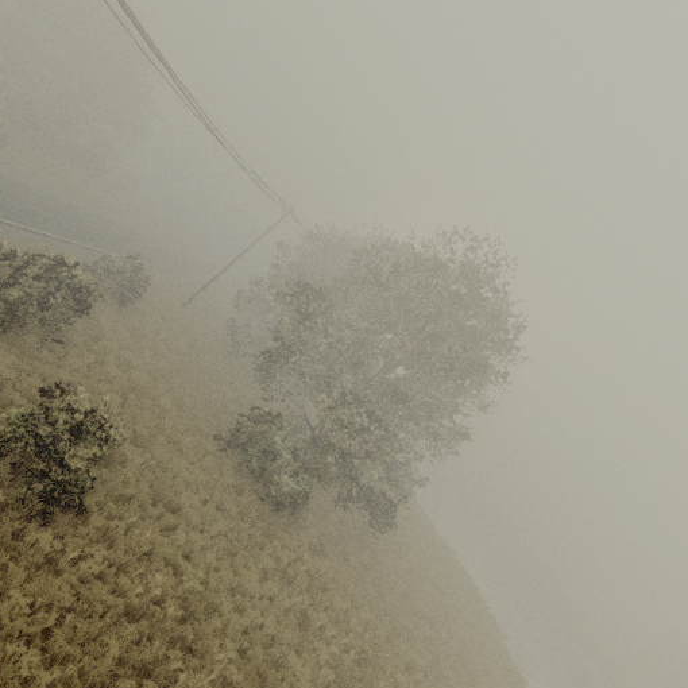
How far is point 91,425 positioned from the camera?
10554 millimetres

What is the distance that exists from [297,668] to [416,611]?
1101 centimetres

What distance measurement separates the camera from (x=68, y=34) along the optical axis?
34.1m

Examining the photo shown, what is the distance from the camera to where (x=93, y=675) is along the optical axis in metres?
8.15

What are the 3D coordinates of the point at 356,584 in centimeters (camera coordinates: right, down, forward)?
(56, 1077, 1905)

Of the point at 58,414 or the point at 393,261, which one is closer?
the point at 58,414

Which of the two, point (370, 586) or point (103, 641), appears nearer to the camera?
point (103, 641)

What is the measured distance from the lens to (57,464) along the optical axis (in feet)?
32.9

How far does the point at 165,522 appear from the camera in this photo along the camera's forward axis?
12995mm

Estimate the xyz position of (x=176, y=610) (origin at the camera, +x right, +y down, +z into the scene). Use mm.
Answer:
(-4107, 6520, 10317)

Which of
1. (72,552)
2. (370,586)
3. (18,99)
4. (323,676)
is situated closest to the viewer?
(72,552)

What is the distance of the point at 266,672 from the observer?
10957 millimetres

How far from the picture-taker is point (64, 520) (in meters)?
10.2

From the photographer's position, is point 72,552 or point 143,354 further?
point 143,354

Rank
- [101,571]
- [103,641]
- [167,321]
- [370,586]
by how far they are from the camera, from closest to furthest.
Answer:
[103,641]
[101,571]
[370,586]
[167,321]

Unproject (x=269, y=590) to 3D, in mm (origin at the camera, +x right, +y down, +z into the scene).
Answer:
(-2469, 8109, 13964)

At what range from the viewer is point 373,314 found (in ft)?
70.5

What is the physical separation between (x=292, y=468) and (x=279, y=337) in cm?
589

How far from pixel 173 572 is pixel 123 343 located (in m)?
12.1
